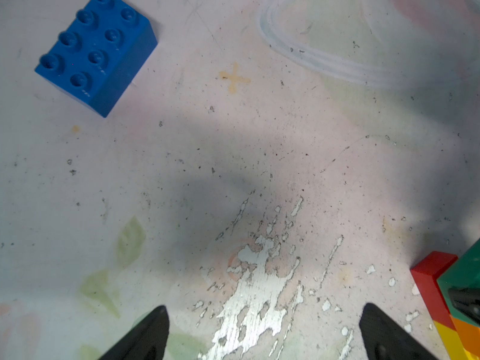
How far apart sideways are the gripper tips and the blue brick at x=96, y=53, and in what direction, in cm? Something like 10.1 centimeters left.
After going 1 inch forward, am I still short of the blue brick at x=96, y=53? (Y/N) Y
